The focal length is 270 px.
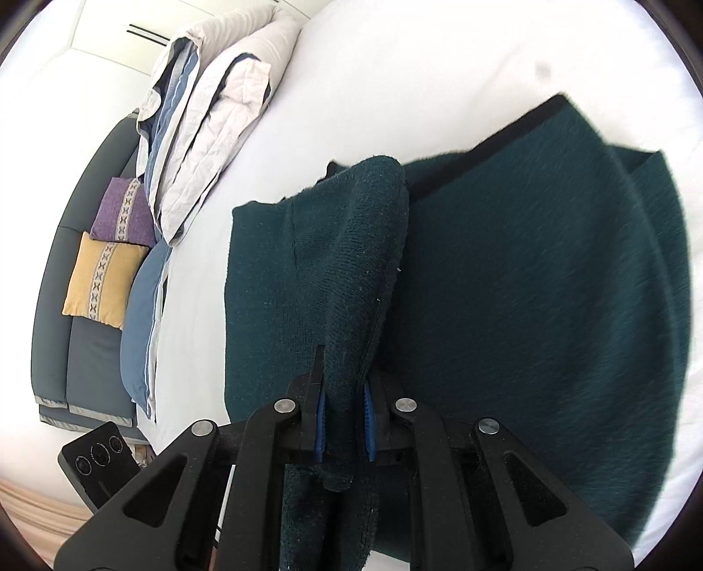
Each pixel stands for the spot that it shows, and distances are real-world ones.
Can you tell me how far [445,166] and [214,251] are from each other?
41.9 cm

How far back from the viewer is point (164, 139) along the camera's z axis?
0.51 m

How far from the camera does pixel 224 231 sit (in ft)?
1.44

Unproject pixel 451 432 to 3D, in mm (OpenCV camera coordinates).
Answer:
(33, 45, 67)

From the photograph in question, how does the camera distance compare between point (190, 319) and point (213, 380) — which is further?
point (190, 319)

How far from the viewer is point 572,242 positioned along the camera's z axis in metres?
0.10

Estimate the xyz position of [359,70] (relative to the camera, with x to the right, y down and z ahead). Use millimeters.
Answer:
(24, -282, 280)

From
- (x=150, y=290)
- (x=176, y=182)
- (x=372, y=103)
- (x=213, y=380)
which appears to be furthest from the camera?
(x=150, y=290)

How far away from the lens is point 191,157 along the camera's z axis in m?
0.54

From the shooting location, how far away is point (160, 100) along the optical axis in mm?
491

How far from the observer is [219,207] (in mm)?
507

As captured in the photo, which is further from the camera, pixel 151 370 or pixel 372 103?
pixel 151 370

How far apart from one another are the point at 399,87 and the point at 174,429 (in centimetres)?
71.3

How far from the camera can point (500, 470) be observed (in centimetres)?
4.6

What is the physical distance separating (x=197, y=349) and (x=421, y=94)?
47.2 cm

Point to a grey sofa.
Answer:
[83, 351]

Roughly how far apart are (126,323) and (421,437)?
1192mm

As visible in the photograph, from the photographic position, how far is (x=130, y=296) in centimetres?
89.2
